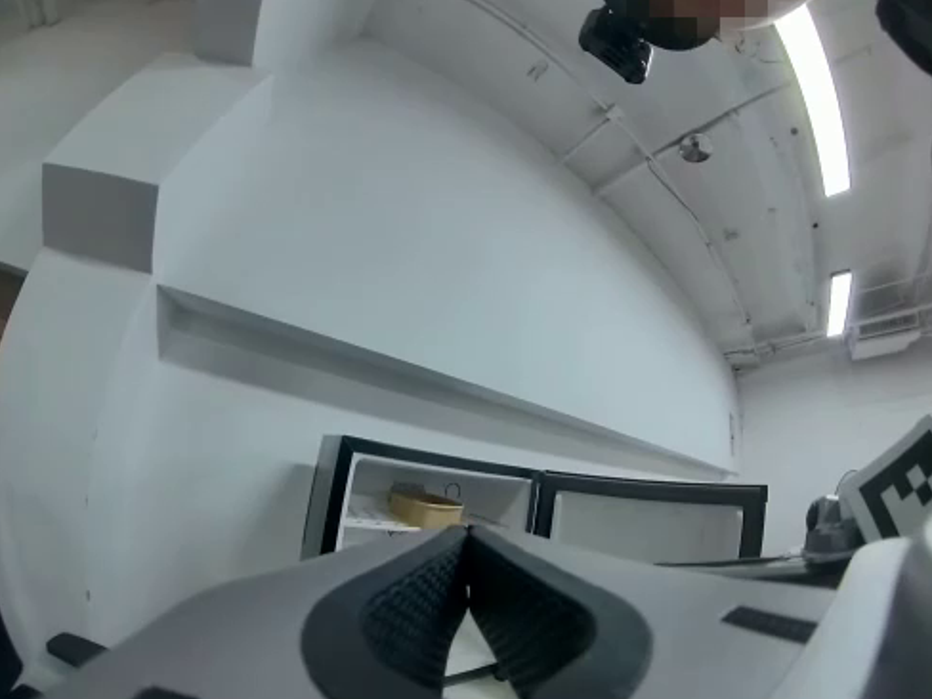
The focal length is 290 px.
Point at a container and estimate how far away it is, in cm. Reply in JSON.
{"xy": [423, 507], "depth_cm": 50.3}
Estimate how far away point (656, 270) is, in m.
2.02
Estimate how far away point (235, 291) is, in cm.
57.0
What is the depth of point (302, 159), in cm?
68.2
